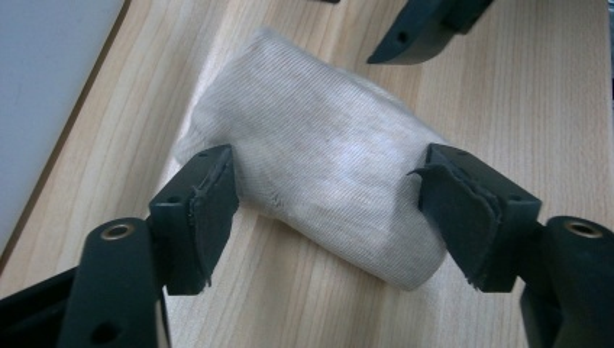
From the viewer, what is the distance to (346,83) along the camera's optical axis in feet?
0.312

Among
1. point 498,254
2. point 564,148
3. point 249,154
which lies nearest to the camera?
point 498,254

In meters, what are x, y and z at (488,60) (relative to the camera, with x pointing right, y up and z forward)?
(0.081, 0.051, 0.140)

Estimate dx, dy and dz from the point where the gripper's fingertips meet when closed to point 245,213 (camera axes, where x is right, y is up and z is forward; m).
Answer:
(-0.028, -0.020, 0.013)

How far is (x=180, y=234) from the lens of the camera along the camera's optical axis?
0.069 meters

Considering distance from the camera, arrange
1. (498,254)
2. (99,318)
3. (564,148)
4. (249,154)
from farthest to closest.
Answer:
1. (564,148)
2. (249,154)
3. (498,254)
4. (99,318)

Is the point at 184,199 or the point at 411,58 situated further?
the point at 411,58

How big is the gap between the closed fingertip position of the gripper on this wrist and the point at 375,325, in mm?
61

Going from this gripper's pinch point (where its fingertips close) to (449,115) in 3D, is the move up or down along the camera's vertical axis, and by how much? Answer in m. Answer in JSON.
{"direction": "up", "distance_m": 0.020}

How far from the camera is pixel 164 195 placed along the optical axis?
71 mm

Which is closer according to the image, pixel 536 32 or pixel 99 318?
pixel 99 318

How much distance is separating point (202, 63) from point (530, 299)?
14.1 cm

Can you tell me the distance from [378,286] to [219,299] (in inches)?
2.26

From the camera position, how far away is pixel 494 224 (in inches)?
2.59

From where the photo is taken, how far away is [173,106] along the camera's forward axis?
0.437 feet

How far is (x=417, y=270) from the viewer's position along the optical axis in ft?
0.327

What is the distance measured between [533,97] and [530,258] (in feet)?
0.326

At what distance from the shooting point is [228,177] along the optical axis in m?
0.088

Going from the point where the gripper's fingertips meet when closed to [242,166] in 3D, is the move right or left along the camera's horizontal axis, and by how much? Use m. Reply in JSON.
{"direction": "left", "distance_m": 0.024}

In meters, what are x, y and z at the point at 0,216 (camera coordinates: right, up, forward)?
(-0.106, -0.015, 0.108)

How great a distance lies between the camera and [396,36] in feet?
0.319

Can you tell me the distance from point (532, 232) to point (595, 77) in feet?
0.396

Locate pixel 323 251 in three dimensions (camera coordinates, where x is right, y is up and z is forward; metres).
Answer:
(0.006, -0.029, 0.116)

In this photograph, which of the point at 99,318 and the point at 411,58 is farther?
the point at 411,58

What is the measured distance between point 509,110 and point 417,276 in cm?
8.4

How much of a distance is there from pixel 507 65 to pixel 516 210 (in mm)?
105

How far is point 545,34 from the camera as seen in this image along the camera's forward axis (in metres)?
0.144
